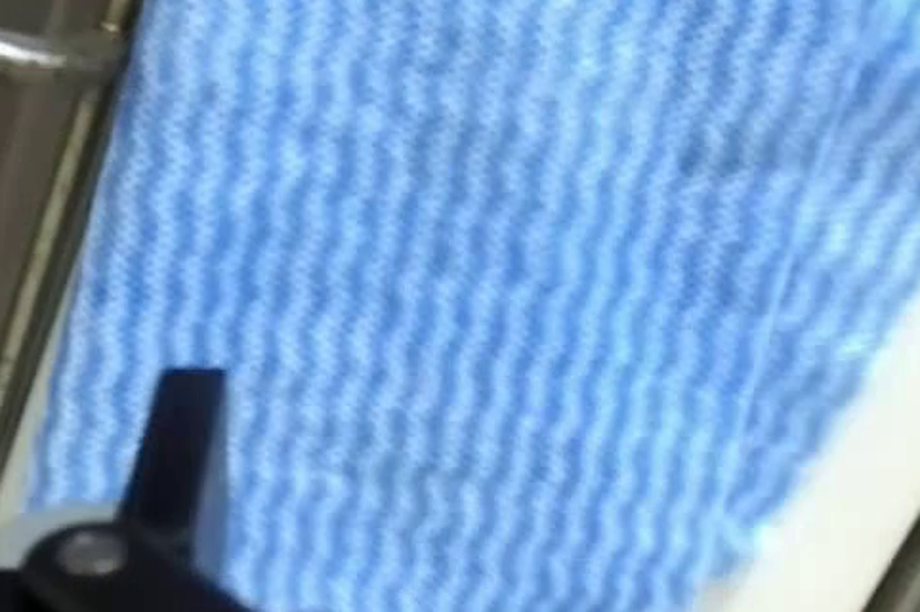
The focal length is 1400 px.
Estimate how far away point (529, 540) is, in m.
0.255
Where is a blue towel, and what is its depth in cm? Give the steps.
Location: (567, 119)
Opposite edges: (125, 80), (910, 292)
Apparent size = √((910 - 125)² + (292 - 80)²) = 813 px
Real size ≈ 14.2 cm
Depth = focal length × real size / apparent size = 1400 × 14.2 / 813 = 24.5 cm
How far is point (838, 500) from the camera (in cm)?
26.8
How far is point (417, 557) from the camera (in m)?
0.255
